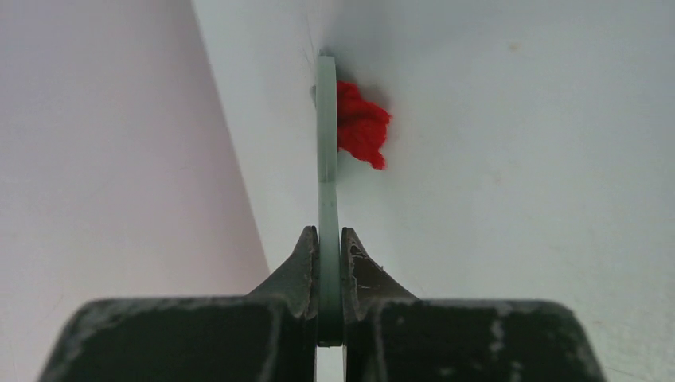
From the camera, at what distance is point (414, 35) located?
0.195m

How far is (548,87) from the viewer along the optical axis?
15.7 centimetres

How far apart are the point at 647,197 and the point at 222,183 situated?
43.0cm

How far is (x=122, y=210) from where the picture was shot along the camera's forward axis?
15.13 inches

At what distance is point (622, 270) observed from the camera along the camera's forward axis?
16.1cm

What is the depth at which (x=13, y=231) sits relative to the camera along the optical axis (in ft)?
1.056

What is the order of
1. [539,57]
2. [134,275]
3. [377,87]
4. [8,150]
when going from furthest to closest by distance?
[134,275] > [8,150] > [377,87] > [539,57]

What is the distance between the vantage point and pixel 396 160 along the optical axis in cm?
23.6

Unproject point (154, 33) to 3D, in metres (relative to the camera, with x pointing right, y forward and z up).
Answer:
(-0.209, 0.382, 0.180)

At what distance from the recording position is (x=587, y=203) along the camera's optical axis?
0.163m

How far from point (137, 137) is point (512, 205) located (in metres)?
0.386

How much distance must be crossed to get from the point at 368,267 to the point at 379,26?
168 mm

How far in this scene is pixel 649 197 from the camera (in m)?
0.145

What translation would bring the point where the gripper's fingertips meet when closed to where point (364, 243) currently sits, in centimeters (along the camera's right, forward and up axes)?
(2.3, 14.2, -2.5)

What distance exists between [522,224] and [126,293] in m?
0.420

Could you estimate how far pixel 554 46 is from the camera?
0.150 metres

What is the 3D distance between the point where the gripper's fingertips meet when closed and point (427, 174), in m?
0.098

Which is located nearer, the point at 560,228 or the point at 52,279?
the point at 560,228

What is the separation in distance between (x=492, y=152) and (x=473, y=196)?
0.030m

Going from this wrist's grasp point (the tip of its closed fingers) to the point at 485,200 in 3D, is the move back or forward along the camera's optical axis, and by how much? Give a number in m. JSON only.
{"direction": "forward", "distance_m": 0.050}

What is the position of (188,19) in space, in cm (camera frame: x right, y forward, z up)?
(-18.0, 40.5, 20.7)

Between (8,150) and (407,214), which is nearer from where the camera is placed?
(407,214)

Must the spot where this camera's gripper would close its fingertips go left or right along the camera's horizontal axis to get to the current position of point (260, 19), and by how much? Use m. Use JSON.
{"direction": "left", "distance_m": 0.065}

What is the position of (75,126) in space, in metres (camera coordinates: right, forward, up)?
(-0.269, 0.345, 0.068)

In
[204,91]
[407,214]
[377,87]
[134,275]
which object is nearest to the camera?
[377,87]

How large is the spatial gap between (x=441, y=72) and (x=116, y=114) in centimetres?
34.8

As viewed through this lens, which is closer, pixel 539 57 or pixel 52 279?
pixel 539 57
